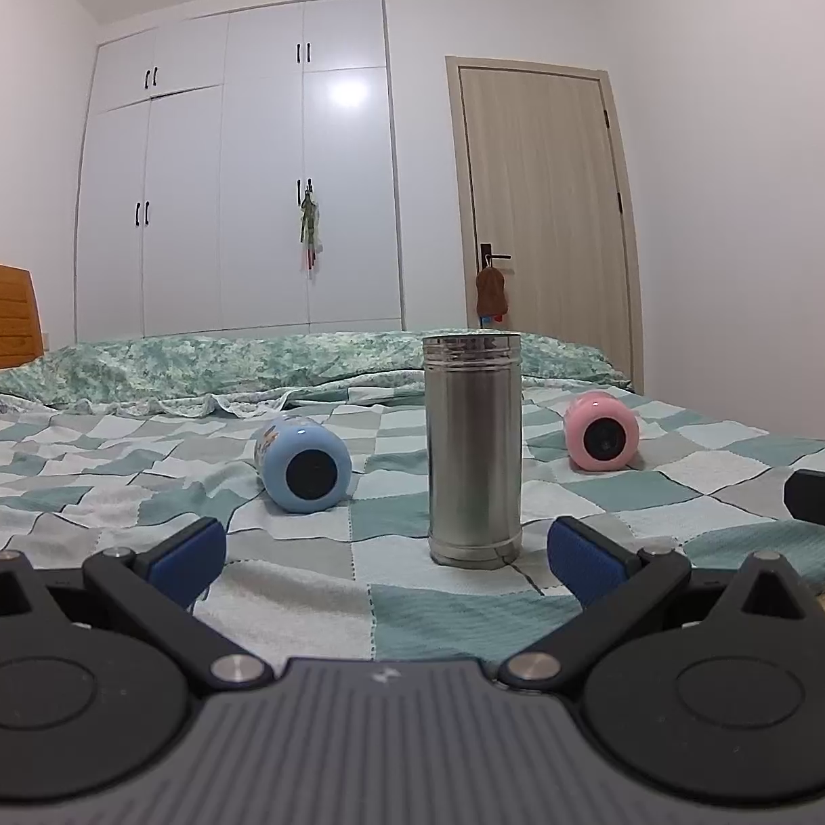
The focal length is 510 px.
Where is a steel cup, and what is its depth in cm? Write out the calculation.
Location: (474, 450)
Endpoints: (427, 451), (521, 448)
Span in pixels = √((521 − 427)² + (451 − 448)²) = 94 px
Actual span ≈ 5.9 cm
Depth = focal length × actual span / span in pixels = 510 × 5.9 / 94 = 32.0 cm
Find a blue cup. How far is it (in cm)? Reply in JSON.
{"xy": [305, 464], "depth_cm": 43.5}
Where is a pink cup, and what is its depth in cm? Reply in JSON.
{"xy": [601, 440], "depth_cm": 49.4}
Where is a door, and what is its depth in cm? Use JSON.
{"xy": [546, 209], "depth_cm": 230.7}
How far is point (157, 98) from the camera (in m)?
2.20
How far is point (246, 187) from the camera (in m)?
2.27
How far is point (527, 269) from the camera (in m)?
2.33
